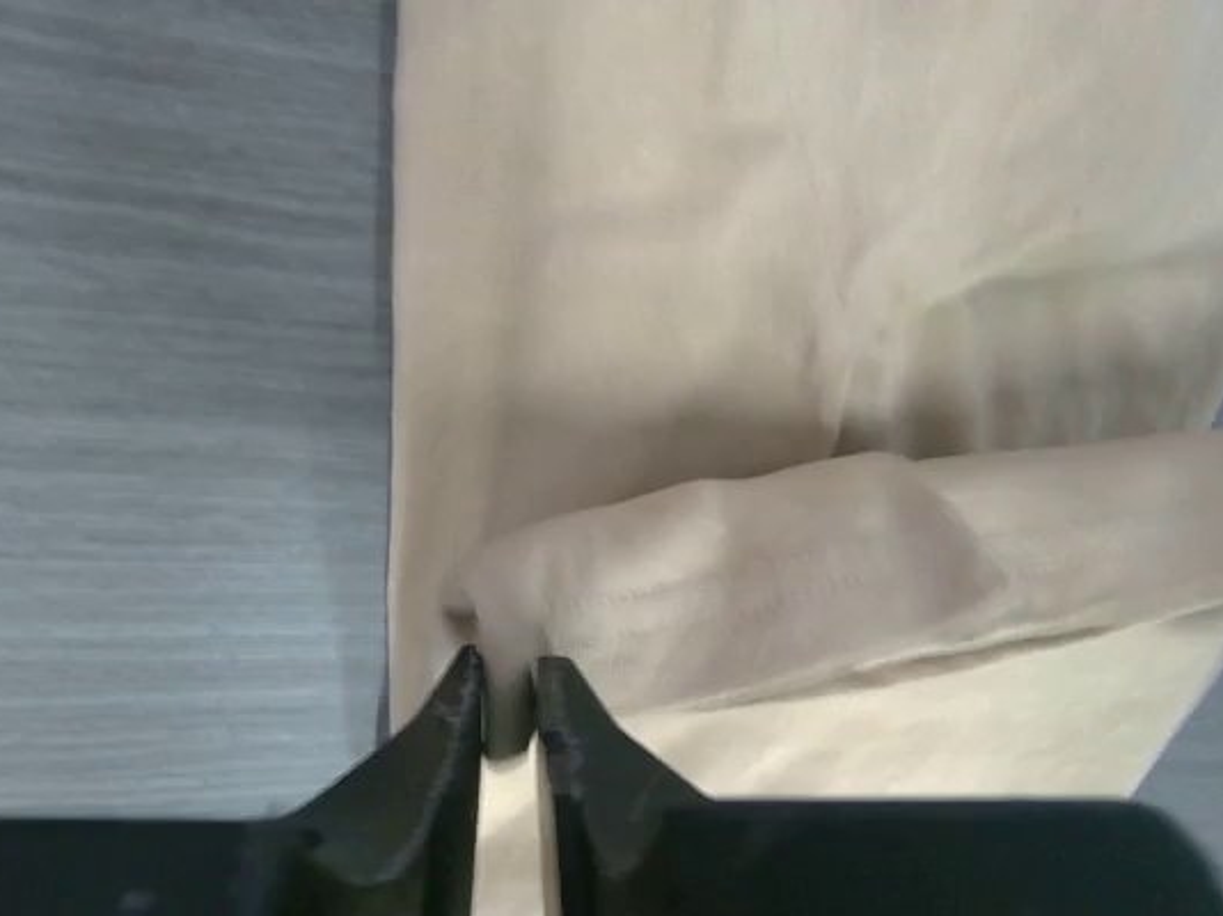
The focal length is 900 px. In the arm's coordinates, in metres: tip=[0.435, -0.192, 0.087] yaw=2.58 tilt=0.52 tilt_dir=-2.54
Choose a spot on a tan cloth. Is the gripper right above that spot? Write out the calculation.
Tan cloth: pixel (720, 239)
Spot straight below the gripper: (513, 660)
Offset right in the picture: about 0.056 m
Offset up in the picture: about 0.063 m
Picture right, in the arm's axes = (cos(yaw), sin(yaw)) = (cos(2.58), sin(2.58)) = (-0.846, 0.533)
Picture up, in the arm's axes = (-sin(yaw), cos(yaw)) = (-0.533, -0.846)
Move = offset right * picture right + offset up * picture up = 0.056 * (-0.846, 0.533) + 0.063 * (-0.533, -0.846) = (-0.081, -0.023) m
Goal = tip + move = (0.435, -0.192) + (-0.081, -0.023) = (0.354, -0.215) m
Length of the move = sqrt((-0.081)^2 + (-0.023)^2) = 0.084 m
Lined up (within 0.02 m)? 0.084 >= 0.02, so no
